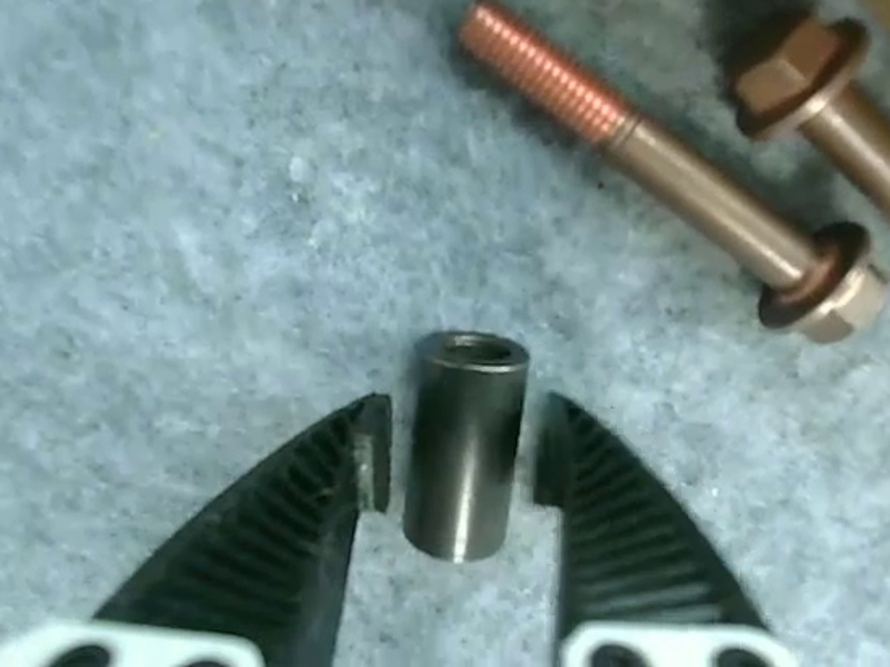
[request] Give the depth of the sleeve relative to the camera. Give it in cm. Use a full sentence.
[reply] The z-distance from the camera to the sleeve is 11.2 centimeters.
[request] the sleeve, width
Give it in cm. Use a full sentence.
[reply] The sleeve is roughly 1.7 centimeters across.
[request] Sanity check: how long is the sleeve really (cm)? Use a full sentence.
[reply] Along its longest axis, the sleeve measures 3.6 centimeters.
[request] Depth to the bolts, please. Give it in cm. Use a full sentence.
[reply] In camera coordinates, the bolts has a depth of 11.0 centimeters.
